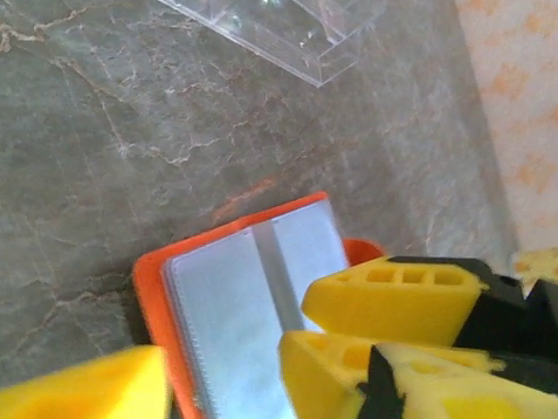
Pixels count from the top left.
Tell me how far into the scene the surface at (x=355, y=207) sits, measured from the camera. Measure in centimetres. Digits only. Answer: 30.4
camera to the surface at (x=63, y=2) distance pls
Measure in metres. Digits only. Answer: 0.165
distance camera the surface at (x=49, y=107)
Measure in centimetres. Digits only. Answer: 15.2
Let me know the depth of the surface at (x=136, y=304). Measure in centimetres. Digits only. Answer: 16.3
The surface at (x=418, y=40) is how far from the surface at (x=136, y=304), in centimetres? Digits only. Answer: 44.6
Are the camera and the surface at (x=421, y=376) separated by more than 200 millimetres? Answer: no
